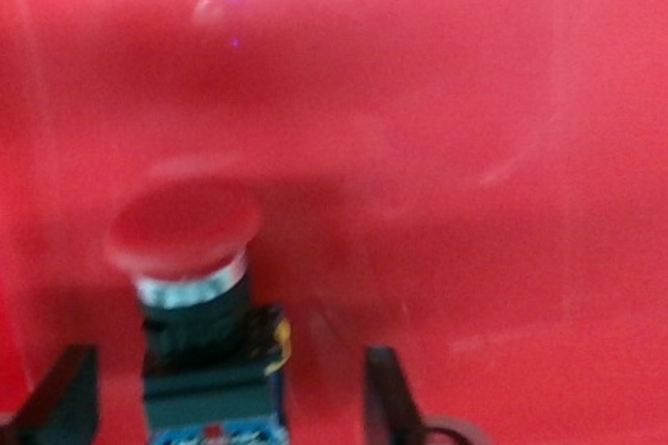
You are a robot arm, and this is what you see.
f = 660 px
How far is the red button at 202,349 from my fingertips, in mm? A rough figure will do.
15 millimeters
